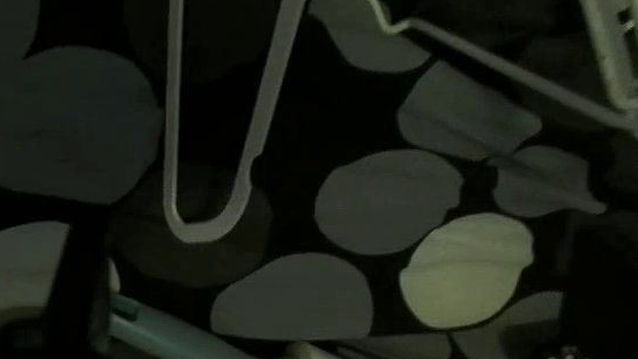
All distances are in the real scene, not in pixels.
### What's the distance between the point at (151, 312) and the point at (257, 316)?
6.7cm

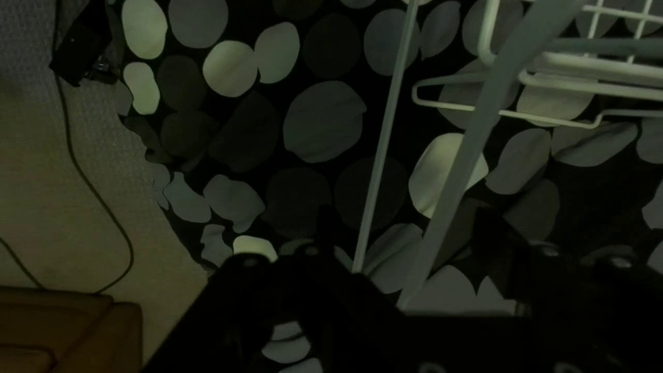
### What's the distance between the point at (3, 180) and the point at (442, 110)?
131.1cm

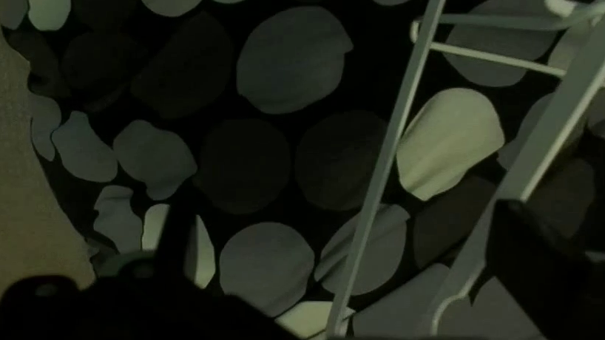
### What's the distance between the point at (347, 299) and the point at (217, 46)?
21.6cm

